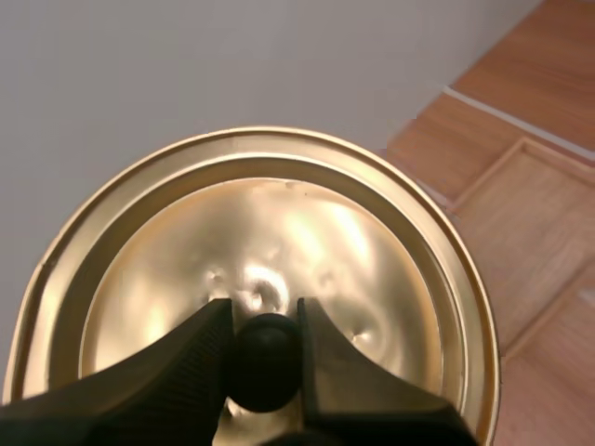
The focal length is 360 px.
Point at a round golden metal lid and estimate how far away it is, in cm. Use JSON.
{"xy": [263, 217], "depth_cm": 15.2}
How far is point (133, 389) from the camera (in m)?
0.064
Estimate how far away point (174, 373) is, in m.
0.075
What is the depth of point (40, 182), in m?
0.267
